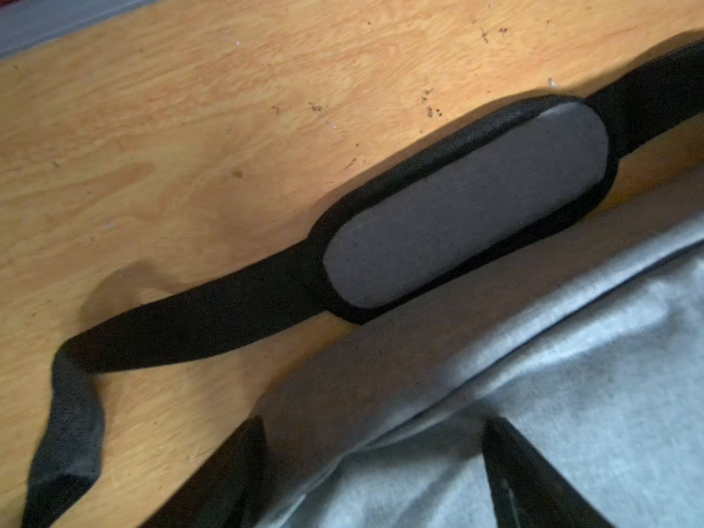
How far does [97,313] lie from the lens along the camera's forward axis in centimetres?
14.2

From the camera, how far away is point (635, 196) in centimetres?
14.5

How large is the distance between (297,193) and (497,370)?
10.9 cm

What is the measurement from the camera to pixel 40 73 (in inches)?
5.52

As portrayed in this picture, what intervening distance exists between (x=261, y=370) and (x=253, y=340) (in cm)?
1.4

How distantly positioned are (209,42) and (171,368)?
0.476 ft

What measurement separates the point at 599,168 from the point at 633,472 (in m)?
0.12

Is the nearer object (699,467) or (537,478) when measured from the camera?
(537,478)

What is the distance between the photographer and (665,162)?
0.15 m

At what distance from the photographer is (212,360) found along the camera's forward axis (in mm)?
145

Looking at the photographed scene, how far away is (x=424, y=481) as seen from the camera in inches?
3.73

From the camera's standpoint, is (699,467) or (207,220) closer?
(699,467)

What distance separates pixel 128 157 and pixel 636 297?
21.1 centimetres

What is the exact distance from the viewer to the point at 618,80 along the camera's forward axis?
14.6 centimetres

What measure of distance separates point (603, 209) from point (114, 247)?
240mm

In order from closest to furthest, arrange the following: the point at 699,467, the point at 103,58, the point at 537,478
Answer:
the point at 537,478 < the point at 699,467 < the point at 103,58

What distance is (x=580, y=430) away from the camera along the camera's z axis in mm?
93

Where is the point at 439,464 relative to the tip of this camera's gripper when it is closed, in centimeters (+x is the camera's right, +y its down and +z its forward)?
(2.5, 1.1, 0.0)

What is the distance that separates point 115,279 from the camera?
142 millimetres

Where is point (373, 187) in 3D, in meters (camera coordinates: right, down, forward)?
(0.011, -0.034, 0.139)

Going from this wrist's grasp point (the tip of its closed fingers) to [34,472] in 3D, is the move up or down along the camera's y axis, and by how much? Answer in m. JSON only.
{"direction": "down", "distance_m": 0.039}

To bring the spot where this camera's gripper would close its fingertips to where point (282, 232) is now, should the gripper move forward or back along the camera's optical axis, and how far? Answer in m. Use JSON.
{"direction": "forward", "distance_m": 0.048}

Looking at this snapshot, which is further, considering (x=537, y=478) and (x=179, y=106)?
(x=179, y=106)

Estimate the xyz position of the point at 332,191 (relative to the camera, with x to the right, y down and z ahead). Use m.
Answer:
(-0.009, -0.033, 0.144)

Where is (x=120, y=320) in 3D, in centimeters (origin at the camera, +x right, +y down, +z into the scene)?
(-10.7, 2.5, 14.2)

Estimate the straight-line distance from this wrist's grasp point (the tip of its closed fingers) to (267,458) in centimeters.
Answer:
3.3

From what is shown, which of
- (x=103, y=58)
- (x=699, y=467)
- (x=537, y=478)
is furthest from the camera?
(x=103, y=58)
